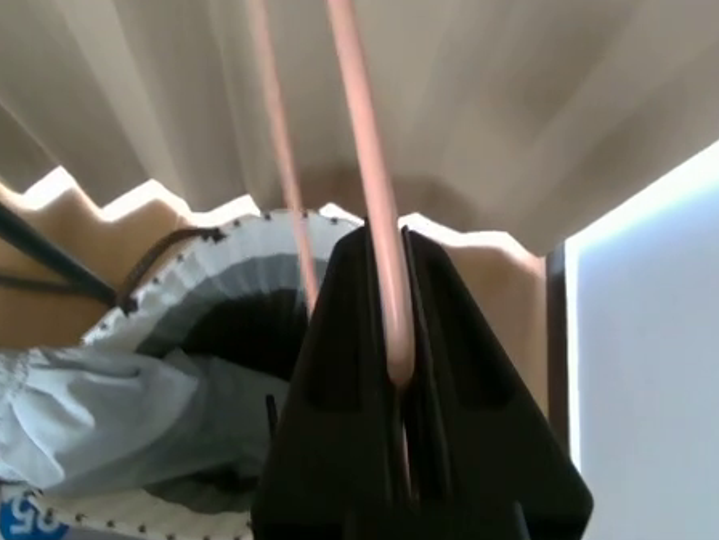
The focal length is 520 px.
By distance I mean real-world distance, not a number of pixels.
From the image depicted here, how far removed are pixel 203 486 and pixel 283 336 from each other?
0.989ft

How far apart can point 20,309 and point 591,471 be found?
1.062m

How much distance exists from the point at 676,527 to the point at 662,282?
0.346 meters

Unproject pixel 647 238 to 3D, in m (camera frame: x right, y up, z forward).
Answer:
(0.459, 0.050, 0.841)

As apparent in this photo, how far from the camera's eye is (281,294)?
0.881m

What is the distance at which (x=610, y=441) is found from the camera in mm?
880

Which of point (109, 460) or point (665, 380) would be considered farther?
point (665, 380)

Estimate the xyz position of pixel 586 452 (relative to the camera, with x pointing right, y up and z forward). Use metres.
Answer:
(0.406, -0.325, 0.942)

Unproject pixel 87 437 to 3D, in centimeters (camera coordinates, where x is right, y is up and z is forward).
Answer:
(-28.5, -17.6, 54.0)

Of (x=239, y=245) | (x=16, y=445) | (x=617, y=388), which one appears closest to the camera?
(x=16, y=445)

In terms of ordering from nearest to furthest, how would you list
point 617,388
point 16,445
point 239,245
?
1. point 16,445
2. point 239,245
3. point 617,388

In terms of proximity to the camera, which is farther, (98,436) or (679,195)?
(679,195)

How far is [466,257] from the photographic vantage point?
1104 millimetres

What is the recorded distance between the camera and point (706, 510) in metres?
0.681

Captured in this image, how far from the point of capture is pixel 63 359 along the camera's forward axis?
1.757 feet

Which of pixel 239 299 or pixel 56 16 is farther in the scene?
pixel 239 299

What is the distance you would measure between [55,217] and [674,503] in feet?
3.718

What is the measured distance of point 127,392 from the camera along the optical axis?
1.917 feet

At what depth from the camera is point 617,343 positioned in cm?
89.0

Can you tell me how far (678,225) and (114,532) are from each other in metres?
0.831

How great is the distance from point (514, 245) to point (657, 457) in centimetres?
49.2

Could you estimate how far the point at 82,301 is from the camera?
0.963 m

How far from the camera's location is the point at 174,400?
671 millimetres
